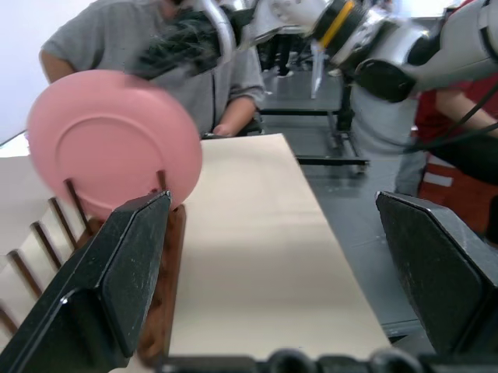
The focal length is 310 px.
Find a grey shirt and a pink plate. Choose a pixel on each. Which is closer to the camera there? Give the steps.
Grey shirt: at (101, 39), depth ≈ 83.1 cm
Pink plate: at (106, 128), depth ≈ 31.6 cm
Depths: 31.6 < 83.1
Answer: pink plate
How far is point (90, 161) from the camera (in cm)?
33.6
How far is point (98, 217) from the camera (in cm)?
37.7
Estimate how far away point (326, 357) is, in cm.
5.3
